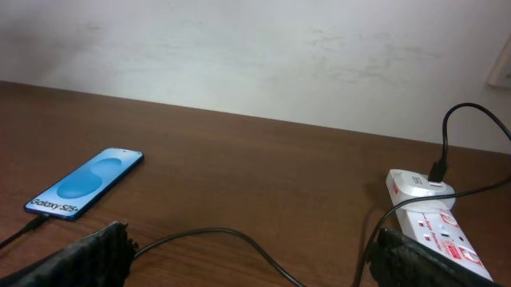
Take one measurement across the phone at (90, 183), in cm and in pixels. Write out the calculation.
Physical size ≈ 15.7 cm
Opposite edges: (46, 214), (138, 151)
Apparent size = √((138 − 46)² + (214 − 151)²) = 112 px
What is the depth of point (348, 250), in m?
0.303
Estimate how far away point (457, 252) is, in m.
0.278
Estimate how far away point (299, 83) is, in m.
0.585
